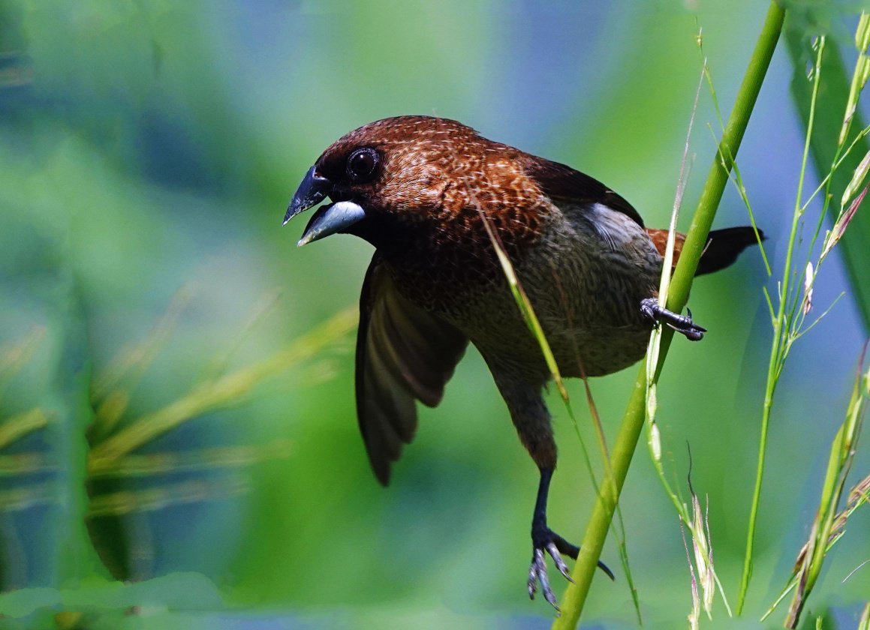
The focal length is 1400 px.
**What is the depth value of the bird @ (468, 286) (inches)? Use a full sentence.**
Seen from the camera, the bird @ (468, 286) lies at a depth of 10.7 inches.

